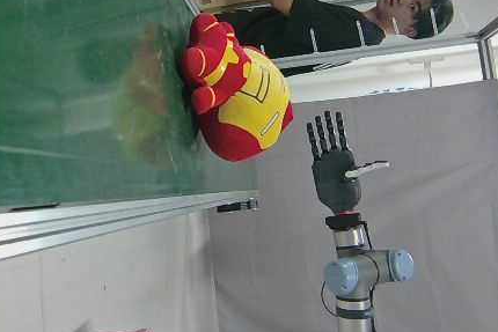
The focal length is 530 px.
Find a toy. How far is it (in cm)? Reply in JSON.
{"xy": [240, 96], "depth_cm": 63.7}
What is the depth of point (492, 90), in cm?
166.9
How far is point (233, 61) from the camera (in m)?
0.627
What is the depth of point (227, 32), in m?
0.656
